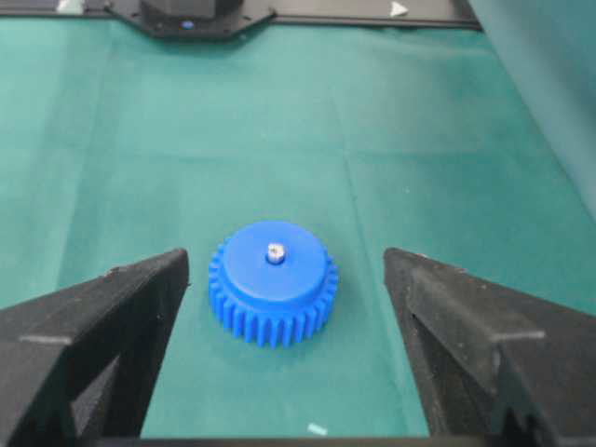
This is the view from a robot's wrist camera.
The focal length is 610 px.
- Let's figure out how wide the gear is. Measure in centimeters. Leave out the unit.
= 9.0
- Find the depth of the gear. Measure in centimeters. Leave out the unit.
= 40.4
